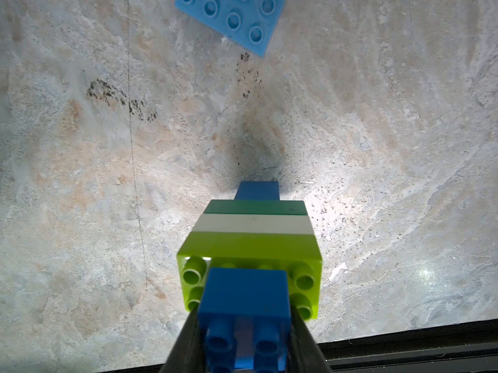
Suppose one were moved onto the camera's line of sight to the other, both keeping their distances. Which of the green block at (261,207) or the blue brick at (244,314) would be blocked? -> the green block
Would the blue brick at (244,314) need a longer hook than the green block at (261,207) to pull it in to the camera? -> no
